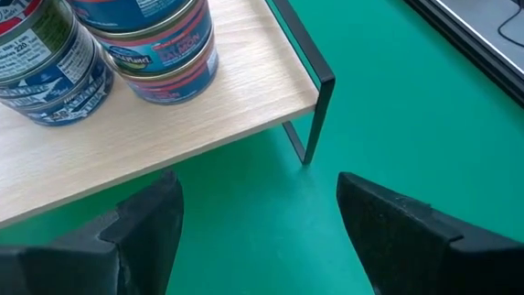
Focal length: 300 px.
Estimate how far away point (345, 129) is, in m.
0.382
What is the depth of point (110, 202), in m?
0.374
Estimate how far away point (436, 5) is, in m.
0.432
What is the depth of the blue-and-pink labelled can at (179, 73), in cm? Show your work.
Real size ≈ 7.0 cm
Edge pixels: (135, 91), (218, 59)
Size in the image = sqrt((218 - 135)^2 + (91 - 59)^2) = 89 px
Depth = focal length * real size / size in the image = 300 * 7.0 / 89 = 23.6 cm
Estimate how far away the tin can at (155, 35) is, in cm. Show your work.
Real size ≈ 7.2 cm
Edge pixels: (113, 58), (208, 8)
Size in the image = sqrt((208 - 113)^2 + (58 - 8)^2) = 107 px
Depth = focal length * real size / size in the image = 300 * 7.2 / 107 = 20.2 cm
